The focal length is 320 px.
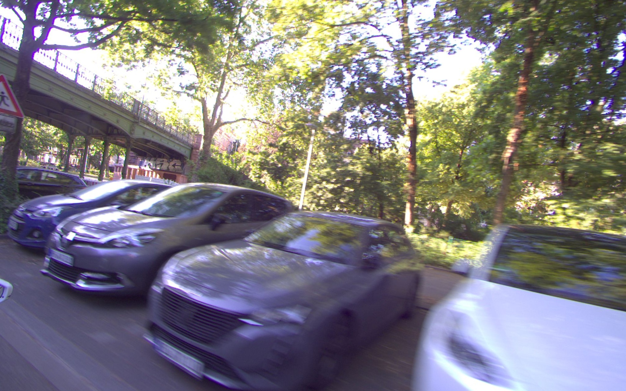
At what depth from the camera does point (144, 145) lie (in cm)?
3492

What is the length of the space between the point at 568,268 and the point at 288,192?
45.5ft

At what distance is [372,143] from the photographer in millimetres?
18346

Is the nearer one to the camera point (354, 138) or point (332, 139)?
point (354, 138)

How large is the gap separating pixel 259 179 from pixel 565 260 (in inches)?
619

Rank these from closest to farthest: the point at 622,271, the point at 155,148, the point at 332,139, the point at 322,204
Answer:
1. the point at 622,271
2. the point at 322,204
3. the point at 332,139
4. the point at 155,148

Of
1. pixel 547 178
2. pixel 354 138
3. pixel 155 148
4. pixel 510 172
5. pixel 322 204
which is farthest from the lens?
pixel 155 148

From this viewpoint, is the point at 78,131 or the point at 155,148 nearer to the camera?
the point at 78,131

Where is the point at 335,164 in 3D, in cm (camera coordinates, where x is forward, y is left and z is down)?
(1491, -97, -179)

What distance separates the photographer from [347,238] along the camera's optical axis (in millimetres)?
5387

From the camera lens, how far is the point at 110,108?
22.9 meters

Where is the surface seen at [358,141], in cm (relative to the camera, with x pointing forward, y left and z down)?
(1500, -205, -279)

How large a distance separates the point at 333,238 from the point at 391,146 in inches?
510

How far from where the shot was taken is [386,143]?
1589 centimetres

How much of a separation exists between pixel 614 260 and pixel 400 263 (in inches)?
104

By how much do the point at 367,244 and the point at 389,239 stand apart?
77 cm

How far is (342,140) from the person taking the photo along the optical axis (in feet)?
53.6

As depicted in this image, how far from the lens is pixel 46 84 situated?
17.4 meters

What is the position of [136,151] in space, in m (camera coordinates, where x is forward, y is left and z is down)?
(45.90, 25.37, -7.23)

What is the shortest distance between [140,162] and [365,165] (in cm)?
4116

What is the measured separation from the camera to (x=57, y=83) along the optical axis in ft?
59.1

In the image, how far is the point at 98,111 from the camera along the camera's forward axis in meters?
21.9

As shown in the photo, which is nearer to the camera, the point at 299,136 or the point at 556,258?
the point at 556,258
